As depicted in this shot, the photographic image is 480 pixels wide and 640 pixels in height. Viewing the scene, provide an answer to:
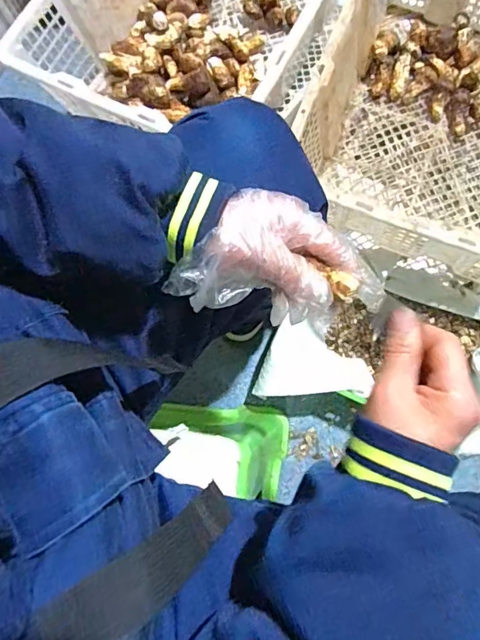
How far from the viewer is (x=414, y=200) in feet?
2.155

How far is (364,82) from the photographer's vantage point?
70.3 centimetres

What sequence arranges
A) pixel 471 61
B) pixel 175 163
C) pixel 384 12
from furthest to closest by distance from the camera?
pixel 384 12 > pixel 471 61 > pixel 175 163

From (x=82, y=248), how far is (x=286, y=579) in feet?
0.741

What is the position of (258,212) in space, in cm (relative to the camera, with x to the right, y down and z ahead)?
(1.4, -7.6, 32.6)

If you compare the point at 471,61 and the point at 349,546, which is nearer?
the point at 349,546

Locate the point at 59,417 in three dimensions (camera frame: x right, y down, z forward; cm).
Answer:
(-9.1, 4.7, 26.7)

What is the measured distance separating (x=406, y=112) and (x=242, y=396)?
52.8 cm

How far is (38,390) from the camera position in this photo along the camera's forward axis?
0.880 feet

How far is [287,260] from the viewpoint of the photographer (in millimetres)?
330

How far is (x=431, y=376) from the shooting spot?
28.9cm

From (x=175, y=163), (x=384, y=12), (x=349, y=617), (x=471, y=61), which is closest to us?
(x=349, y=617)

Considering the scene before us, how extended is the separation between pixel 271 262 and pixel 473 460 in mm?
601

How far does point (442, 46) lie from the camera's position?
0.635 m

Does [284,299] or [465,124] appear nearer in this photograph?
[284,299]

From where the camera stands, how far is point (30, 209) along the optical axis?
0.986 feet

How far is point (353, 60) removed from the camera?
0.655 m

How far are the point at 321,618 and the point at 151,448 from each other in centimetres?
16.9

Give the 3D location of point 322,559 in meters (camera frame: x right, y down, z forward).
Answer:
(0.045, 0.124, 0.269)

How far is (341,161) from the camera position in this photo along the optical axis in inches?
27.26

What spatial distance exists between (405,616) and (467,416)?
10.6cm

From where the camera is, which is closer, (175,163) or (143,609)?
(143,609)

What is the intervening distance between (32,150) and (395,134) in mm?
553
